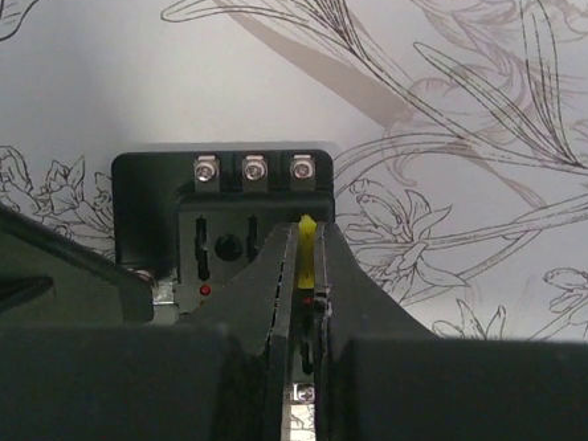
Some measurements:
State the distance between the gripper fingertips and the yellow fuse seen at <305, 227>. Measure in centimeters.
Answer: 1.2 centimeters.
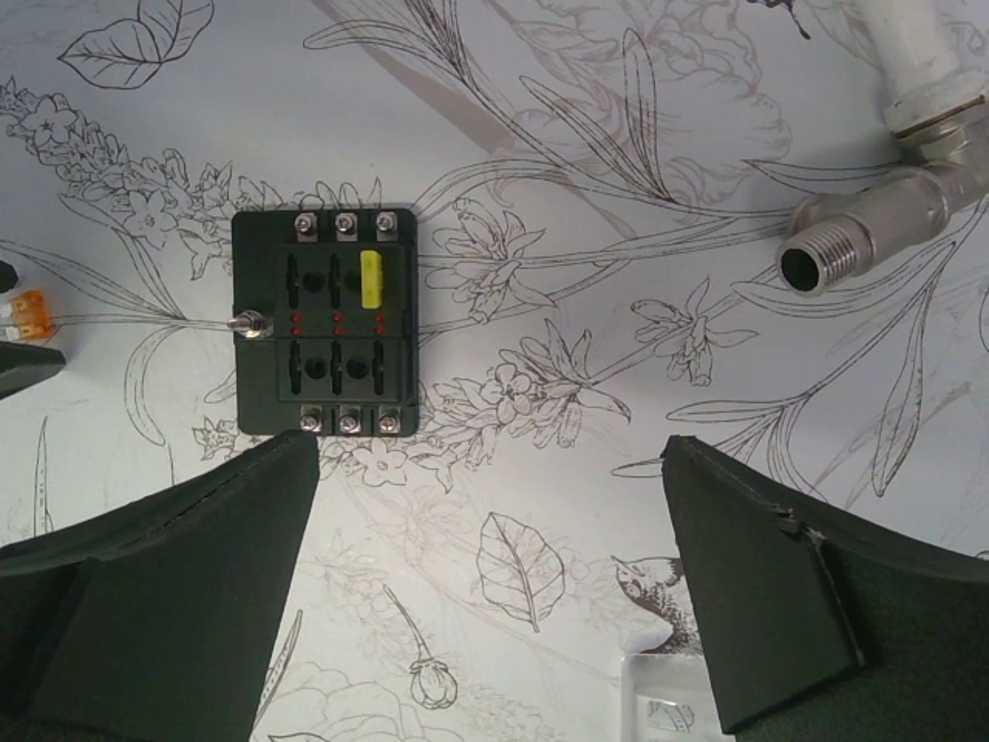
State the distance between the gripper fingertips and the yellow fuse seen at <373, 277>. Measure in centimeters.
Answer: 8.2 centimeters.
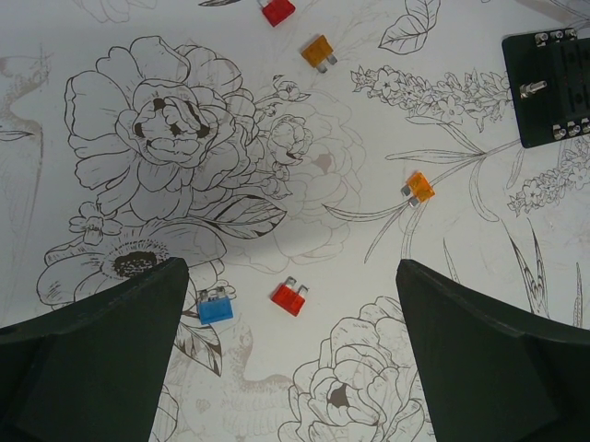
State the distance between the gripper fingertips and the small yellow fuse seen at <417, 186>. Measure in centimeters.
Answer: 14.4 centimeters.
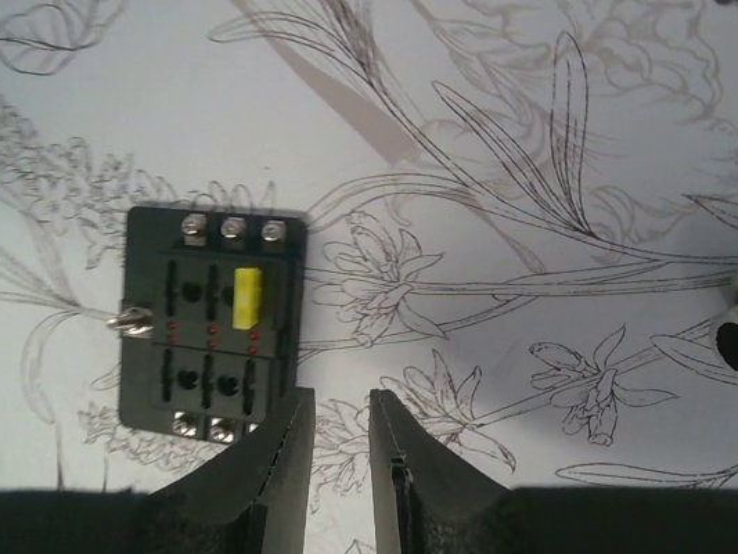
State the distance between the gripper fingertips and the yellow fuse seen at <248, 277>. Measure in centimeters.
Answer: 4.9 centimeters.
